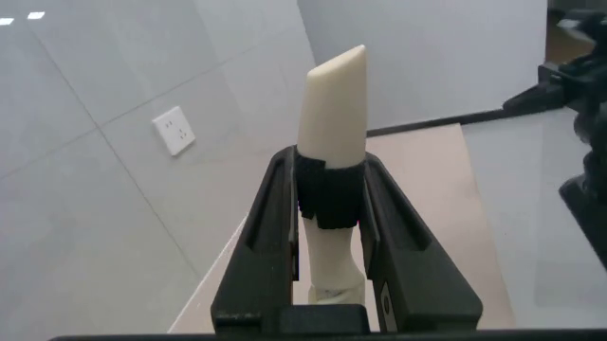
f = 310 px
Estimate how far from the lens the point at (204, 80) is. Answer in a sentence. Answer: In camera coordinates, the point at (204, 80) has a depth of 0.780 m.
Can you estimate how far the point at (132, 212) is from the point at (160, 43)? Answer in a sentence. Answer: The 3D distance between the point at (160, 43) and the point at (132, 212) comes to 0.368 m.
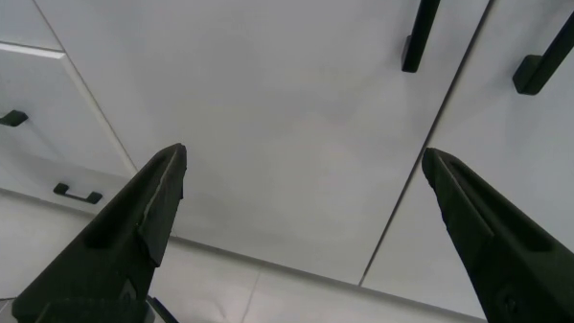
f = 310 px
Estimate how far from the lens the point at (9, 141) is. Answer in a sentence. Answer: In camera coordinates, the point at (9, 141) has a depth of 0.539 m.
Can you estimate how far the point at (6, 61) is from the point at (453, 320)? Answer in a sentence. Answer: The 3D distance between the point at (453, 320) and the point at (6, 61) comes to 0.844 m.
